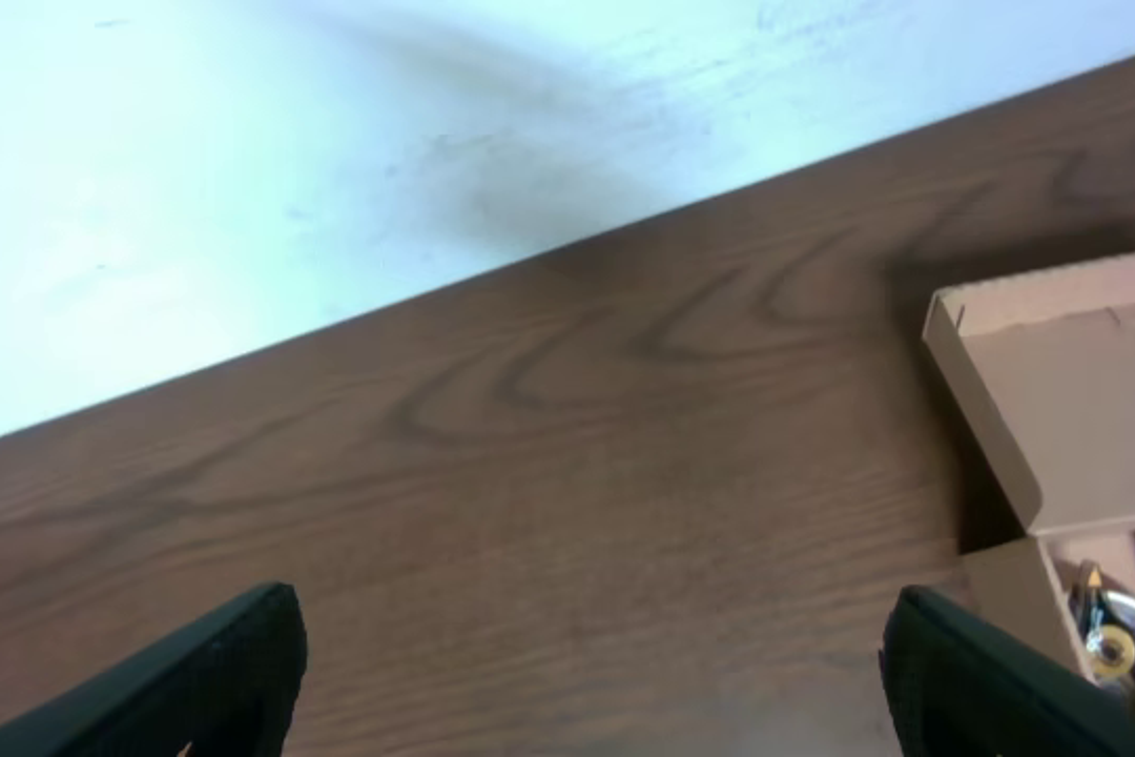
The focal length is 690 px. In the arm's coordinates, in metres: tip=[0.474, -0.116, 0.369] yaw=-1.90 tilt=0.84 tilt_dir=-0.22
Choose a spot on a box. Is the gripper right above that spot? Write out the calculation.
Box: at (1094, 354)
Spot straight below the gripper: (652, 645)
Error right in the picture: about 0.266 m
Error up in the picture: about 0.159 m
Picture right, in the arm's axes = (cos(yaw), sin(yaw)) = (cos(-1.90), sin(-1.90)) = (-0.323, -0.946)
Picture up, in the arm's axes = (-sin(yaw), cos(yaw)) = (0.946, -0.323)
Move = error right * picture right + error up * picture up = 0.266 * (-0.323, -0.946) + 0.159 * (0.946, -0.323) = (0.064, -0.303) m
New position = tip + move = (0.474, -0.116) + (0.064, -0.303) = (0.538, -0.419) m
Length of the move = sqrt(0.064^2 + (-0.303)^2) = 0.310 m
Lined up (within 0.02 m)? 0.310 >= 0.02, so no
